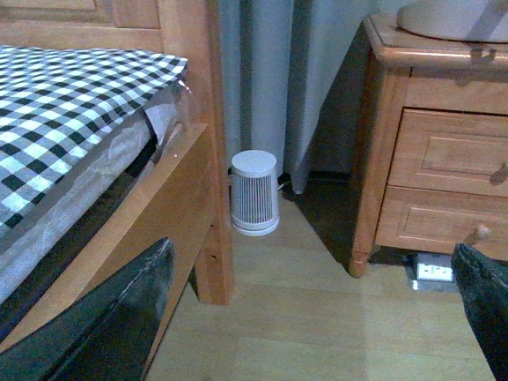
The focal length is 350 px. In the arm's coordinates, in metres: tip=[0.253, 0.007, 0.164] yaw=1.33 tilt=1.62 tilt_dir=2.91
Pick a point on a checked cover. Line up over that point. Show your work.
Checked cover: pixel (62, 113)
Where the gripper would land: below the picture
Gap right in the picture ≈ -0.175 m
Gap up in the picture ≈ 0.177 m
Picture right, in the arm's axes = (cos(yaw), sin(yaw)) = (cos(1.33), sin(1.33)) = (0.238, 0.971)
Picture up, in the arm's axes = (-sin(yaw), cos(yaw)) = (-0.971, 0.238)
Move = gap right × picture right + gap up × picture up = -0.175 × (0.238, 0.971) + 0.177 × (-0.971, 0.238) = (-0.214, -0.128) m
Target = tip + move = (0.253, 0.007) + (-0.214, -0.128) = (0.039, -0.121) m
Length of the move = √((-0.214)² + (-0.128)²) = 0.249 m
Already lined up (within 0.02 m)? 0.249 ≥ 0.02, so no
